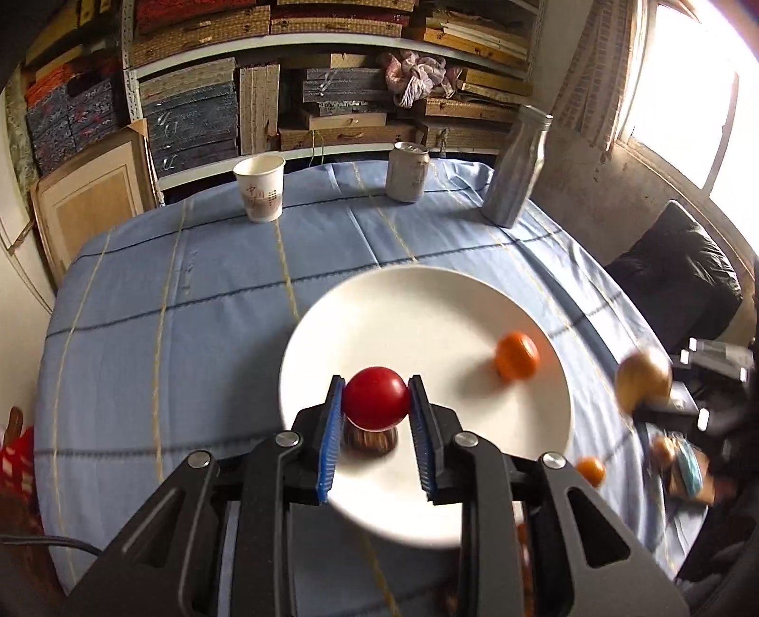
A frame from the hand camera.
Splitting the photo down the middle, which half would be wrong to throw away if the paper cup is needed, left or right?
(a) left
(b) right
a
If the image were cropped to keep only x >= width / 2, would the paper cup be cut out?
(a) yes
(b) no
a
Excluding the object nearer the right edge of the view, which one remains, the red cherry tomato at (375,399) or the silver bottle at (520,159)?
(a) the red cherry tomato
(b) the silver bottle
a
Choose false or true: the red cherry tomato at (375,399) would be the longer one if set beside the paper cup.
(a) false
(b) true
a
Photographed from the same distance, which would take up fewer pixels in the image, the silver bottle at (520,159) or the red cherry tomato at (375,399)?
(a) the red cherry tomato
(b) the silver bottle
a
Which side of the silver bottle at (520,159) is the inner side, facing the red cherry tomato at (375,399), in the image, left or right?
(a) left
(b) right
a
